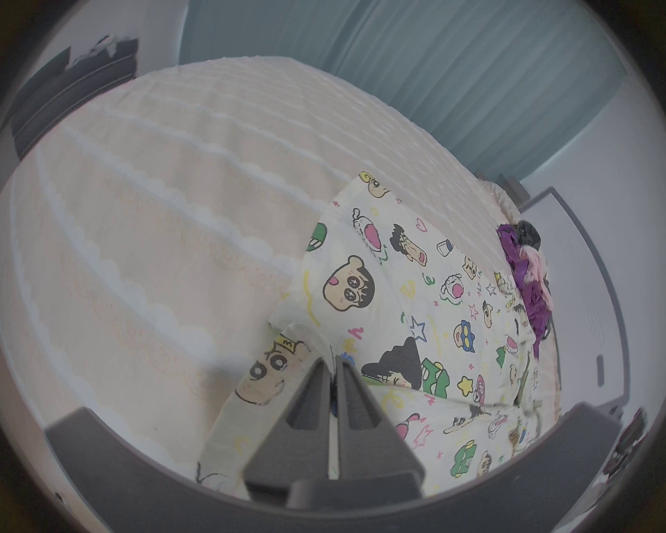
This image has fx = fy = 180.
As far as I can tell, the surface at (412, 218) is 23.1 centimetres from the camera.
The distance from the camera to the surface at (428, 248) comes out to 22.4 centimetres.
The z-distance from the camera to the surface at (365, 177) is 21.8 centimetres.
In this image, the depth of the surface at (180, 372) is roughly 7.5 centimetres.
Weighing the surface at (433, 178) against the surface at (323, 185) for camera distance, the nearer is the surface at (323, 185).
